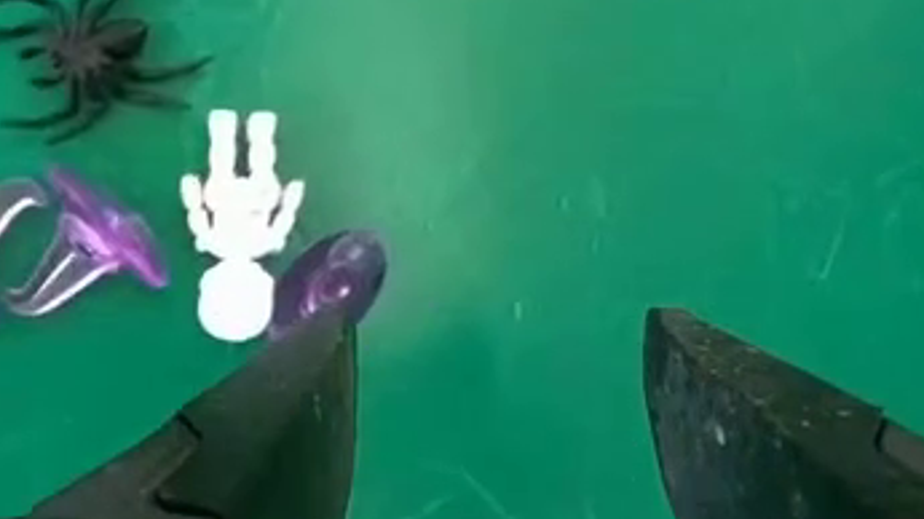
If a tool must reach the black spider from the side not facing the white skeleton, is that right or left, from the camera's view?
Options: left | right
left
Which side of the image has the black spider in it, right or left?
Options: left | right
left
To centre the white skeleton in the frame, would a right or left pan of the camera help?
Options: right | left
left
